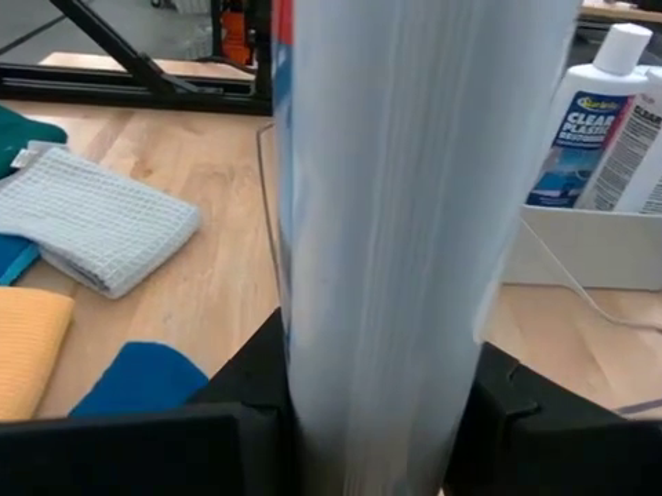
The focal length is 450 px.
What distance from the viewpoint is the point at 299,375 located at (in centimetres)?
6.1

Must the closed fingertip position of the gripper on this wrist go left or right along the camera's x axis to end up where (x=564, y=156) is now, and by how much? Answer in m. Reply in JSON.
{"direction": "right", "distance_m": 0.169}

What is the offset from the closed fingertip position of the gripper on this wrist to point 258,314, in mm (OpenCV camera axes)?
(-62, 31, 220)

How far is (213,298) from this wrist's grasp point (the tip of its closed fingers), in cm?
24.8

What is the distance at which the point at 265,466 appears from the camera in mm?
43

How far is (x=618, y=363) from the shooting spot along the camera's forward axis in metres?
0.33

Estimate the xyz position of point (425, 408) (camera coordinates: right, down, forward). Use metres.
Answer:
(0.013, 0.022, 0.061)

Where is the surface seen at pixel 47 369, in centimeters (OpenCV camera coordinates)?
(-17.1, 7.4, 26.2)

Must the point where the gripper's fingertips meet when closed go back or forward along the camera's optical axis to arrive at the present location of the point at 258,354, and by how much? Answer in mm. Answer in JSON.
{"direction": "back", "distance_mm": 33}

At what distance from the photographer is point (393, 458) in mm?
63

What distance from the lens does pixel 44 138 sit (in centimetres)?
44.6

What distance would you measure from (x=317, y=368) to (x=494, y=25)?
0.04 meters

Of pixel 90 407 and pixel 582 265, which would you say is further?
pixel 582 265

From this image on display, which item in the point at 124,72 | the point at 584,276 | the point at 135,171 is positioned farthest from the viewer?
the point at 124,72

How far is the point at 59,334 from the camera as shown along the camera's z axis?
28.0cm

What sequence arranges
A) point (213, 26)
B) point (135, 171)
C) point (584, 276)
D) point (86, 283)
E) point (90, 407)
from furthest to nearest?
point (213, 26) > point (135, 171) > point (584, 276) > point (86, 283) > point (90, 407)

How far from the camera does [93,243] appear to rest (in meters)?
0.34

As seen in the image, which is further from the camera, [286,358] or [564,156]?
[564,156]

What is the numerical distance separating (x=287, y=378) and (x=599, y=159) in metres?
0.36

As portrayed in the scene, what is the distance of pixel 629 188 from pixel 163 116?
508 millimetres

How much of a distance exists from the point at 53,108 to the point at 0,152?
0.16 meters

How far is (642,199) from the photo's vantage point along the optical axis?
13.46 inches

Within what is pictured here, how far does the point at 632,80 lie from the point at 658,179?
7.6 cm

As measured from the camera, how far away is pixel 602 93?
0.32 m

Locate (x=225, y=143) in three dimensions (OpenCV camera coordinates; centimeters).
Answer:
(-12.4, -12.2, 52.2)

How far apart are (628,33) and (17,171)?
507mm

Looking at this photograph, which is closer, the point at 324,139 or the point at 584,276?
the point at 324,139
